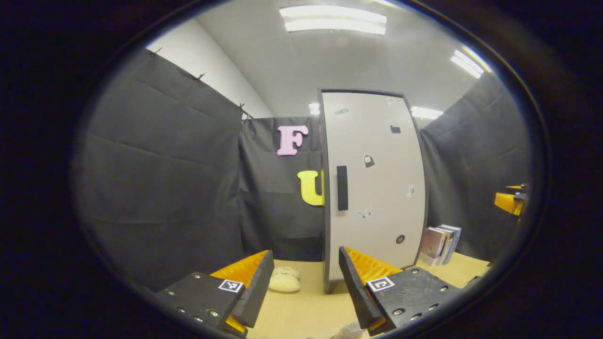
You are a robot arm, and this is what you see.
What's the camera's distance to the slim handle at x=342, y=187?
about 0.429 metres
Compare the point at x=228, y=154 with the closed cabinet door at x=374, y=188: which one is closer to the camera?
the closed cabinet door at x=374, y=188
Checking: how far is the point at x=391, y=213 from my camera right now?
about 0.408 metres
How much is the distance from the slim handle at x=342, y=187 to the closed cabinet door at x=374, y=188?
about 0.113 metres
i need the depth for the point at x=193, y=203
about 0.736 metres
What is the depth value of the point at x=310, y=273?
about 0.689 metres
